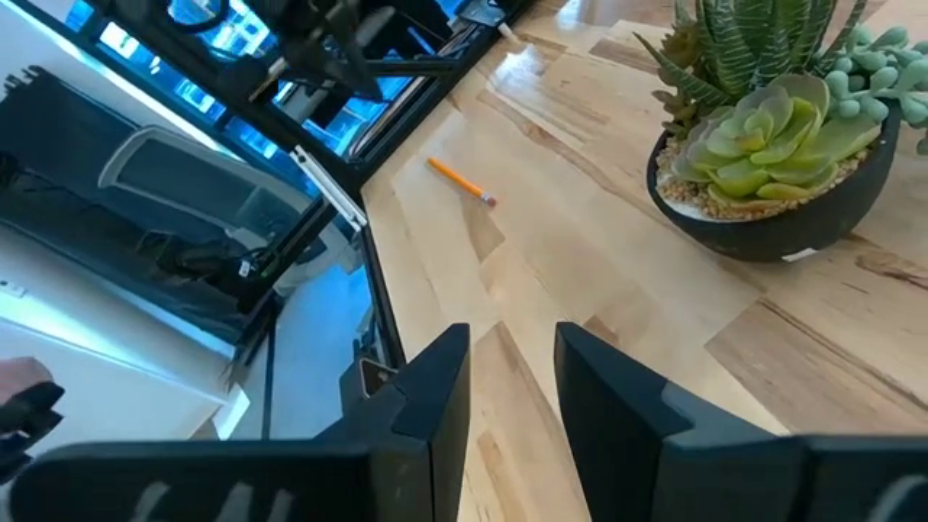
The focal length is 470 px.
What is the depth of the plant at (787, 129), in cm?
17.6
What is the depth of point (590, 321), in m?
0.30
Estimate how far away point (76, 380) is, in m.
2.55
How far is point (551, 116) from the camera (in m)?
0.46
